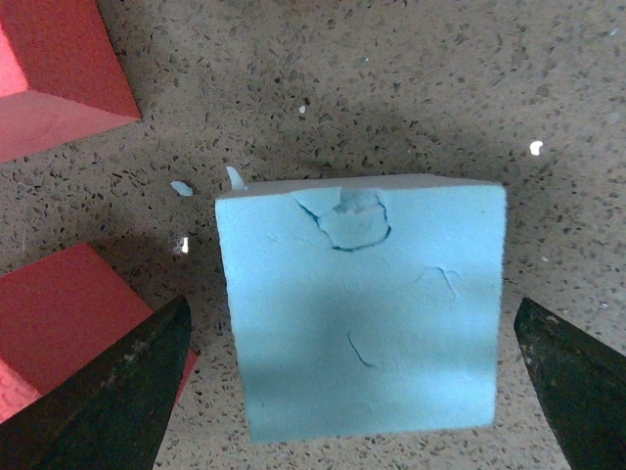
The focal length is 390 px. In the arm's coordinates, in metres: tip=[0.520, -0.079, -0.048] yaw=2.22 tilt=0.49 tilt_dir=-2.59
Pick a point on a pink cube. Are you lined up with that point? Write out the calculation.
Pink cube: pixel (64, 85)
Spot straight below the gripper: (351, 311)
Offset right in the picture ≈ -0.068 m
Offset up in the picture ≈ 0.051 m
Picture right, in the arm's axes = (cos(yaw), sin(yaw)) = (cos(2.22), sin(2.22)) = (-0.605, 0.797)
Picture up, in the arm's axes = (-sin(yaw), cos(yaw)) = (-0.797, -0.605)
Move = offset right · picture right + offset up · picture up = -0.068 · (-0.605, 0.797) + 0.051 · (-0.797, -0.605) = (0.000, -0.085) m
New position = tip + move = (0.520, -0.079) + (0.000, -0.085) = (0.520, -0.164) m
Distance to move = √(0.000² + (-0.085)²) = 0.085 m
Lined up (within 0.02 m)? 0.085 ≥ 0.02, so no
